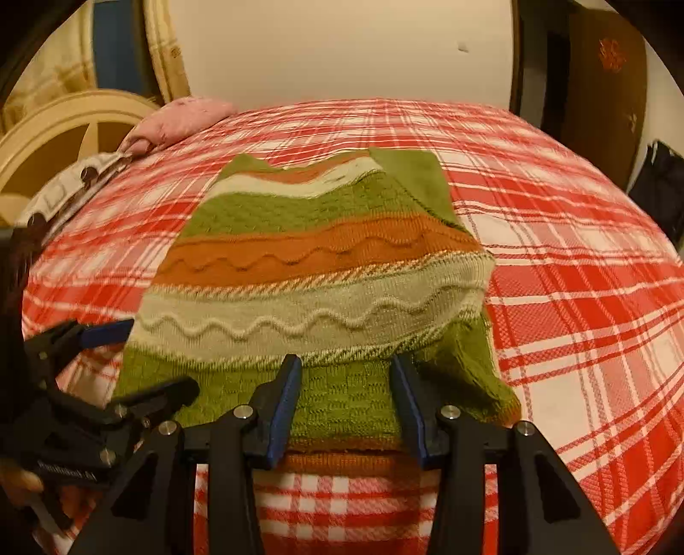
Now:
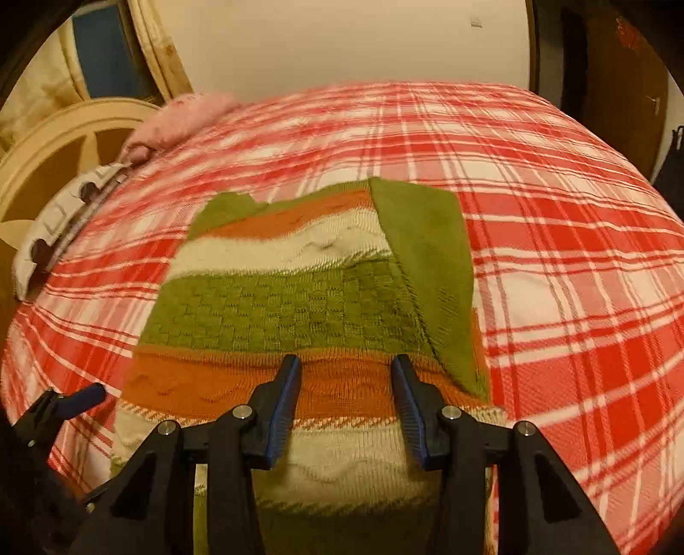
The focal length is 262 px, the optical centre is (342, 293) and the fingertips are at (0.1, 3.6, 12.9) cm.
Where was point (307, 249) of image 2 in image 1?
[325, 183]
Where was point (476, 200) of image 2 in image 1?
[450, 175]
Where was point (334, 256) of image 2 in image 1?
[348, 182]
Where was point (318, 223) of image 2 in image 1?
[332, 170]
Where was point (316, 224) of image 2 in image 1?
[331, 171]
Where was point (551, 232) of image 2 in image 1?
[510, 198]
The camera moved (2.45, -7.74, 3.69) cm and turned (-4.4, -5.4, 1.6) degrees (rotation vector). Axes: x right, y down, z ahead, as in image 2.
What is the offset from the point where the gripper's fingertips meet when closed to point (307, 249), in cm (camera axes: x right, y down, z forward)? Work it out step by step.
In image 1: (325, 183)
Lens distortion: too large to triangulate
Depth by eye ≈ 14.8 cm
Right of the camera = (x - centre x) · depth / focal length = (307 - 342) · 14.8 / 262 = -2.0 cm
Down from the camera = (y - centre y) · depth / focal length = (249 - 293) · 14.8 / 262 = -2.5 cm
From the fingertips = (right, down, depth) - fingertips = (-2.0, -2.5, 14.8) - (0.1, 3.6, 12.9) = (-2.1, -6.1, 1.9) cm
Between the fingers? no
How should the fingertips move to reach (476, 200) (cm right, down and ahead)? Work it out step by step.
In image 1: (450, 175)
Lens distortion: too large to triangulate
Depth by eye ≈ 20.7 cm
Right of the camera ≈ 12.3 cm
Down from the camera ≈ -8.5 cm
From the fingertips = (right, down, depth) - fingertips = (12.3, -8.5, 20.7) - (0.1, 3.6, 12.9) = (12.2, -12.1, 7.8) cm
Between the fingers? no
